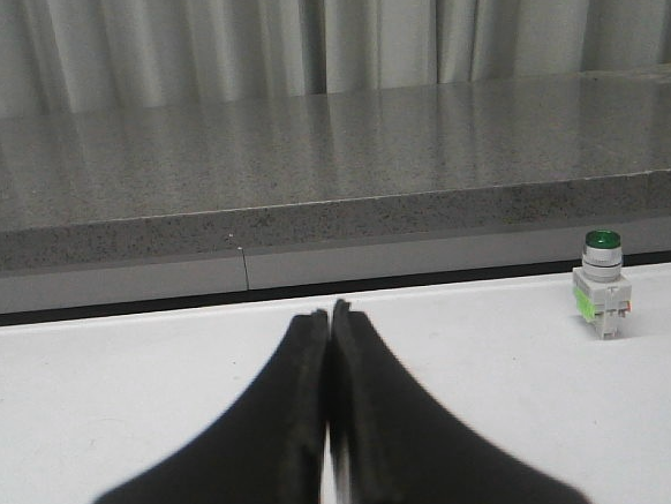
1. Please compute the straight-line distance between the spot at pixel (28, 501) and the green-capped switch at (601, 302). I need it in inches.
16.2 inches
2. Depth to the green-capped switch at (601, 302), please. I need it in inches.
17.2 inches
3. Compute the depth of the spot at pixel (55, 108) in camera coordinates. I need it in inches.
42.1 inches
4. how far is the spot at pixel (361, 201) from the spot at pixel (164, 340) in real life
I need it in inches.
8.3 inches
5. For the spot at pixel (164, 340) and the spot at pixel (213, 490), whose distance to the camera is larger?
the spot at pixel (164, 340)
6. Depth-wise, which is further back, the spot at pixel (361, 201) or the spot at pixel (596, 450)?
the spot at pixel (361, 201)
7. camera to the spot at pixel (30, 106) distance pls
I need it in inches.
41.5 inches
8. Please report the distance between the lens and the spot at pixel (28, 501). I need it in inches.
13.7 inches
